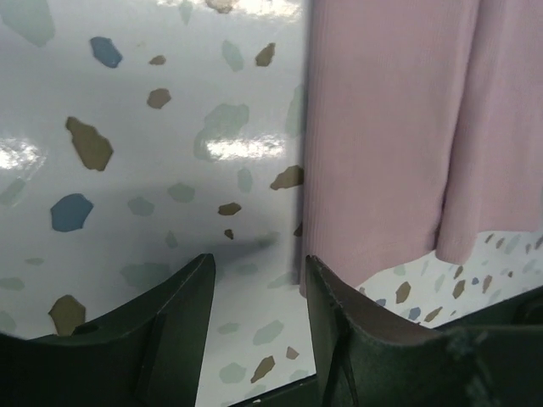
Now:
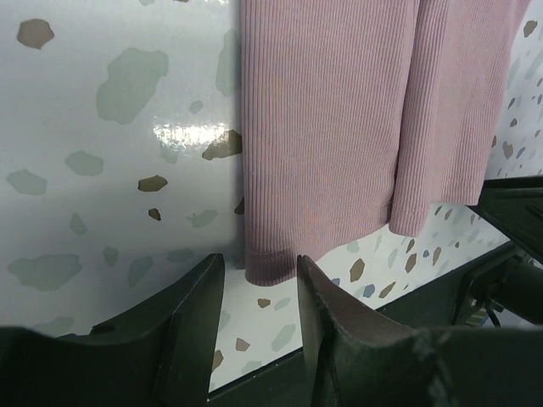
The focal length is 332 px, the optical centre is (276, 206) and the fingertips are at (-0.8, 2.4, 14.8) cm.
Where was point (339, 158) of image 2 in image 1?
[389, 190]
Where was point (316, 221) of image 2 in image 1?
[366, 245]
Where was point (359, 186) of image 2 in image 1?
[407, 214]
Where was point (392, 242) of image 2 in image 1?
[439, 268]
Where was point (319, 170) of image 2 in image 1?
[370, 197]
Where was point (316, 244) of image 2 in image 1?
[365, 266]
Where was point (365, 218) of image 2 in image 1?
[412, 244]
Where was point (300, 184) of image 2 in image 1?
[353, 208]
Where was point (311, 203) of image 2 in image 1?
[362, 228]
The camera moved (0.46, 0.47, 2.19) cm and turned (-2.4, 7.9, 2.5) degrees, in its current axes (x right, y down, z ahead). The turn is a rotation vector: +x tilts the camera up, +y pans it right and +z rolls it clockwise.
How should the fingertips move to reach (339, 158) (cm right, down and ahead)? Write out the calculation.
Same point in image 1: (389, 190)
Lens distortion: small
Without the rotation = (389, 190) rotated by (2.4, -7.9, -2.5) degrees = (339, 173)
Parallax in y = 173 - 158 = 15 px
Pixels from centre = 173 - 206 = -33 px
Depth = (focal length × move down - pixels from centre × move ahead) / parallax = (332 × 0.47 - (-33) × 2.19) / 15 = (156.04 - (-72.27)) / 15 = 228.31 / 15 = 15.2 cm
Right of the camera = (x - centre x) × depth / focal length = (339 - 276) × 15.2 / 332 = 2.9 cm
Down from the camera = (y - centre y) × depth / focal length = (158 - 206) × 15.2 / 332 = -2.2 cm
Offset = (right, down, depth) - fingertips = (2.9, -2.2, 15.2) - (-0.8, 2.4, 14.8) = (3.7, -4.6, 0.4) cm
If I closed now, would that point be between the fingertips? no
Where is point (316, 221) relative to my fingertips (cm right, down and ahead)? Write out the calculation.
Same point in image 1: (366, 245)
Lens distortion: small
Without the rotation = (366, 245) rotated by (2.4, -7.9, -2.5) degrees = (319, 227)
Parallax in y = 227 - 221 = 6 px, too small to triangulate
Depth ≈ 16.4 cm
Right of the camera = (x - centre x) × depth / focal length = (316 - 276) × 16.4 / 332 = 2.0 cm
Down from the camera = (y - centre y) × depth / focal length = (221 - 206) × 16.4 / 332 = 0.7 cm
Offset = (right, down, depth) - fingertips = (2.0, 0.7, 16.4) - (-0.8, 2.4, 14.8) = (2.8, -1.7, 1.6) cm
If I closed now, would that point be between the fingertips? no
